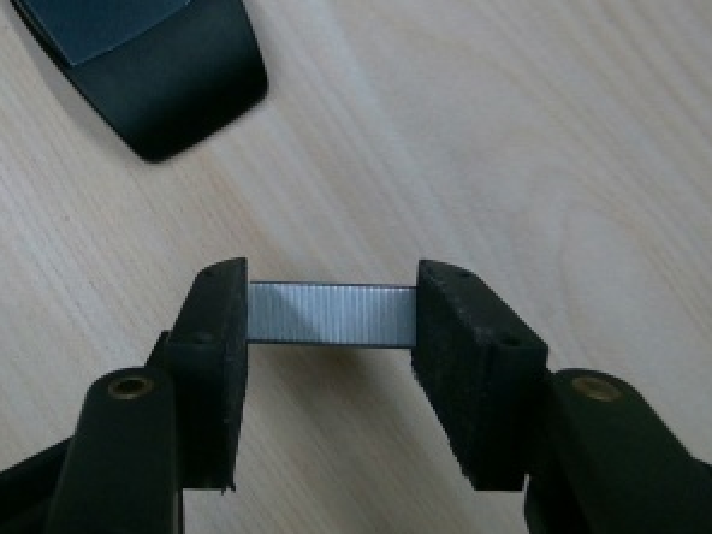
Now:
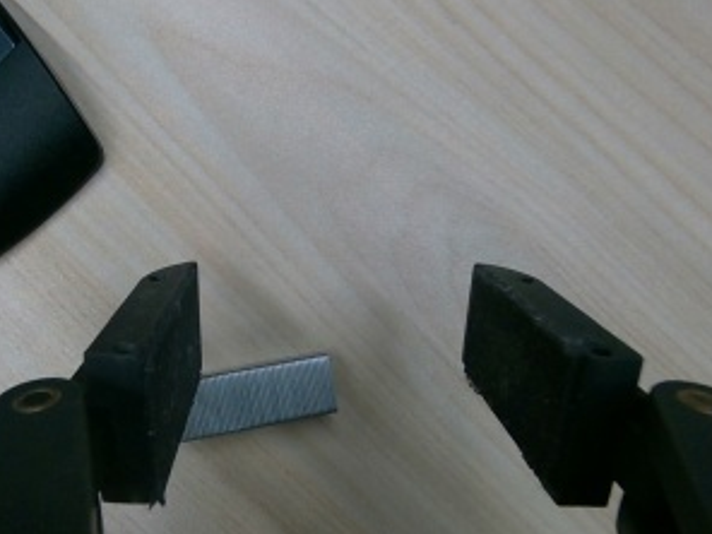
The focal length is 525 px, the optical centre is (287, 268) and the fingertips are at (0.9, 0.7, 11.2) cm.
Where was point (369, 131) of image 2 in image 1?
[508, 109]
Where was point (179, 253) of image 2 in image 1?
[316, 187]
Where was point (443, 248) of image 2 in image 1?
[558, 230]
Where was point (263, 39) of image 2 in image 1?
[426, 10]
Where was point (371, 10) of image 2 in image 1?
out of view
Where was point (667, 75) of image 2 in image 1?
out of view
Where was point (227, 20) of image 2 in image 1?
out of view
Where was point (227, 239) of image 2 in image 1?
[361, 181]
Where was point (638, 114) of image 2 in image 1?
out of view
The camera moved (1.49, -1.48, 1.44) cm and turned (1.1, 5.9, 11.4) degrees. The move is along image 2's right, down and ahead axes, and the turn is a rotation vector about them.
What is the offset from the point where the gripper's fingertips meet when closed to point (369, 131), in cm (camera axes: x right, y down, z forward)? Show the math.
In image 1: (508, 109)
Lens distortion: small
With the camera's turn undone = (508, 109) rotated by (-1.1, -5.9, -11.4) degrees = (413, 91)
Parallax in x = 413 − 369 = 44 px
Pixels from centre = 413 − 287 = 126 px
Depth = (focal length × move right − pixels from centre × move ahead) / parallax = (525 × 1.49 − 126 × 1.44) / 44 = (782.25 − 181.44) / 44 = 600.81 / 44 = 13.7 cm
Right of the camera = (x − centre x) × depth / focal length = (369 − 287) × 13.7 / 525 = 2.1 cm
Down from the camera = (y − centre y) × depth / focal length = (131 − 268) × 13.7 / 525 = -3.6 cm
Offset = (right, down, depth) − fingertips = (2.1, -3.6, 13.7) − (0.9, 0.7, 11.2) = (1.2, -4.3, 2.5) cm
Is that point where the fingertips would close? no
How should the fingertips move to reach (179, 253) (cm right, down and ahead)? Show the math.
In image 1: (316, 187)
Lens distortion: small
With the camera's turn undone = (316, 187) rotated by (-1.1, -5.9, -11.4) degrees = (247, 198)
Parallax in x = 247 − 179 = 68 px
Pixels from centre = 247 − 287 = -40 px
Depth = (focal length × move right − pixels from centre × move ahead) / parallax = (525 × 1.49 − (-40) × 1.44) / 68 = (782.25 − (-57.6)) / 68 = 839.85 / 68 = 12.4 cm
Right of the camera = (x − centre x) × depth / focal length = (179 − 287) × 12.4 / 525 = -2.6 cm
Down from the camera = (y − centre y) × depth / focal length = (253 − 268) × 12.4 / 525 = -0.4 cm
Offset = (right, down, depth) − fingertips = (-2.6, -0.4, 12.4) − (0.9, 0.7, 11.2) = (-3.5, -1.1, 1.2) cm
Is that point where the fingertips would close? maybe
